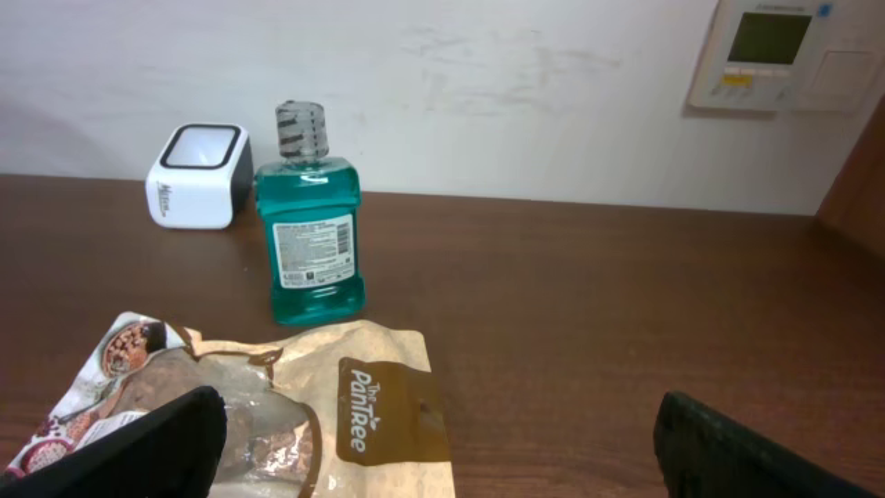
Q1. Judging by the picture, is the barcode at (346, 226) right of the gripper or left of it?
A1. left

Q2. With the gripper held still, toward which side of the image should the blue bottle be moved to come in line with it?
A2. right

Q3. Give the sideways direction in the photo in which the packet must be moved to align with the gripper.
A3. right

